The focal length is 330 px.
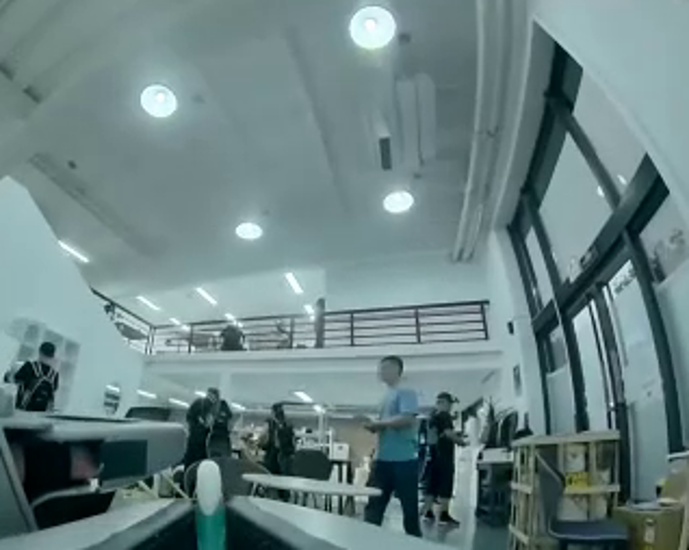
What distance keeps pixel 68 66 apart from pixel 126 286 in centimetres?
649.4

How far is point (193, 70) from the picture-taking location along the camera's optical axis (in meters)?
3.84

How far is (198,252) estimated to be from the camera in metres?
6.79

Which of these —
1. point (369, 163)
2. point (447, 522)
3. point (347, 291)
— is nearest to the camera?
point (447, 522)

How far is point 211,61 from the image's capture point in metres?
3.82

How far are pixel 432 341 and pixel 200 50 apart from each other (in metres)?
5.63

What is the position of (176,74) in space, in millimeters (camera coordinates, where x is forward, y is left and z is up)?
(3816, 1999, 2826)

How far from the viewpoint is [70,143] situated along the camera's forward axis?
4.04 metres

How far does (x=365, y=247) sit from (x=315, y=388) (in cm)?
301.4

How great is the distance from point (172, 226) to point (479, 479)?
691.5 cm

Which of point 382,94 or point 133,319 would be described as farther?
point 133,319

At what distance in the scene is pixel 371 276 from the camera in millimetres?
6757

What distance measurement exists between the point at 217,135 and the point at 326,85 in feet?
5.73

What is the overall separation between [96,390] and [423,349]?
17.523 feet

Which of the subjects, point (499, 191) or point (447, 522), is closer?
point (447, 522)

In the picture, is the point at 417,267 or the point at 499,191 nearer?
the point at 499,191

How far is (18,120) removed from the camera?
1283 mm

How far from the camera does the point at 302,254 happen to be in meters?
7.18

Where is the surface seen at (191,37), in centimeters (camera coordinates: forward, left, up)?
(347.8, 160.4, 306.6)

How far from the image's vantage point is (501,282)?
5497 mm

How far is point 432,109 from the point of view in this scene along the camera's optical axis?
4.66 meters

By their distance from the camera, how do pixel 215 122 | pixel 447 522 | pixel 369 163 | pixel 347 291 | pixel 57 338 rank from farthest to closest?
1. pixel 347 291
2. pixel 369 163
3. pixel 215 122
4. pixel 447 522
5. pixel 57 338

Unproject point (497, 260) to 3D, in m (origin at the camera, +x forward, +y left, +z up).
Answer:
(5.623, -2.489, 0.270)
